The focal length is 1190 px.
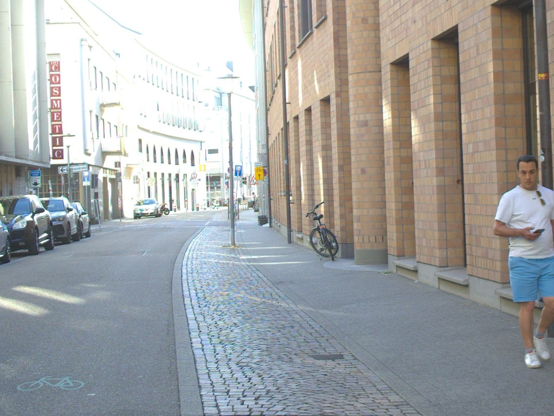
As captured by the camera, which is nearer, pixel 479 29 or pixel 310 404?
pixel 310 404

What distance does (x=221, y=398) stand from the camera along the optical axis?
909 centimetres

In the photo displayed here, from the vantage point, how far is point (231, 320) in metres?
14.3

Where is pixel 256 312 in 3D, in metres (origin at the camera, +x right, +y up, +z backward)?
(-0.27, -1.32, -15.08)

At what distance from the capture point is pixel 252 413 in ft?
27.7

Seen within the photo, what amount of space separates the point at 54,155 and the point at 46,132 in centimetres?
214

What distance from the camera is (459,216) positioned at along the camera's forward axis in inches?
647

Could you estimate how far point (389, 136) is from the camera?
21904 mm

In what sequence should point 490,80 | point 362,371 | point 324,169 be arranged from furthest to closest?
1. point 324,169
2. point 490,80
3. point 362,371

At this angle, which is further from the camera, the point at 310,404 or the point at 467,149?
the point at 467,149

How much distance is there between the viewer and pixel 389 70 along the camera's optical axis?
21.9 metres

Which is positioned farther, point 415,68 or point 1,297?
point 415,68

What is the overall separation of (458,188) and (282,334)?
464 centimetres

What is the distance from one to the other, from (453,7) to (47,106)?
1674 inches

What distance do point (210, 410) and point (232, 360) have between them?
236 centimetres

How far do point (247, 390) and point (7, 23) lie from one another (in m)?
40.0

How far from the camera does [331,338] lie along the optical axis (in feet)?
41.1

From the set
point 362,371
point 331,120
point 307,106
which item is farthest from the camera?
point 307,106

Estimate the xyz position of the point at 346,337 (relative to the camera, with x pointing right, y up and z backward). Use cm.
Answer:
(74, -137, -1266)

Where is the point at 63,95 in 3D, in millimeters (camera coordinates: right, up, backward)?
(-10295, 5383, -57152)

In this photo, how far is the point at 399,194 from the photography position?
19881mm

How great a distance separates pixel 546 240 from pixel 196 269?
14566mm

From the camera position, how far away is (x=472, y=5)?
576 inches
